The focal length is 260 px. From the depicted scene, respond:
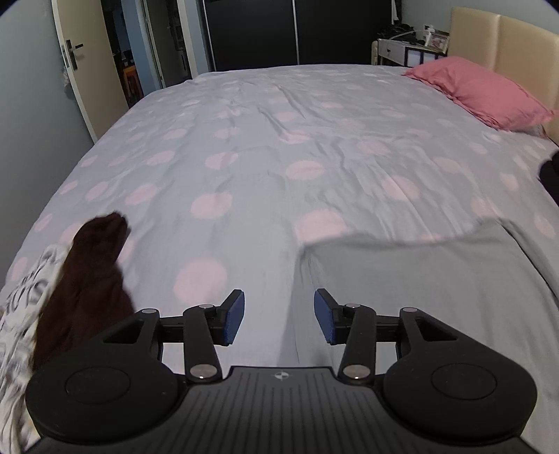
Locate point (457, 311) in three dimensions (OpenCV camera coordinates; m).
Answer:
(0.221, 0.099, 0.261)

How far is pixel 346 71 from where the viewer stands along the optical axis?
110.0cm

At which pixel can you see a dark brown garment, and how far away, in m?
[84, 290], 0.277 m

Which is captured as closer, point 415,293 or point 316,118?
point 415,293

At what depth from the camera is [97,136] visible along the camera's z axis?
1.514 meters

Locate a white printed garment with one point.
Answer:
[21,314]

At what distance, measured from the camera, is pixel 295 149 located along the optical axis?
1.785 feet

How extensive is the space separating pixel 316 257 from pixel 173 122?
716 mm

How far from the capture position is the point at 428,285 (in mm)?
293

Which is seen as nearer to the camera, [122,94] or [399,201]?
[399,201]

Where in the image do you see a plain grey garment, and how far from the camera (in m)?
(419, 279), 0.301 m

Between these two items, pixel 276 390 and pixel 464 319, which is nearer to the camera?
pixel 276 390

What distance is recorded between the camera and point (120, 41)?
92.44 inches

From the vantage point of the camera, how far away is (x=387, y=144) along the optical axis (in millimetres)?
547

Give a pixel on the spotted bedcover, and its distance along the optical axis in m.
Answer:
[280, 140], 0.583 m

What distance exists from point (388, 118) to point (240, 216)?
1.795 ft

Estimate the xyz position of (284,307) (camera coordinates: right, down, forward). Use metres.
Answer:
(0.004, 0.087, 0.296)

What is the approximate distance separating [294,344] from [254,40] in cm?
240.9

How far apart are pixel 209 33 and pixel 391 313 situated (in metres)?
2.481

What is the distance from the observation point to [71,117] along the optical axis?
126.8 cm

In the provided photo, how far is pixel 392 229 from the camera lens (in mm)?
366
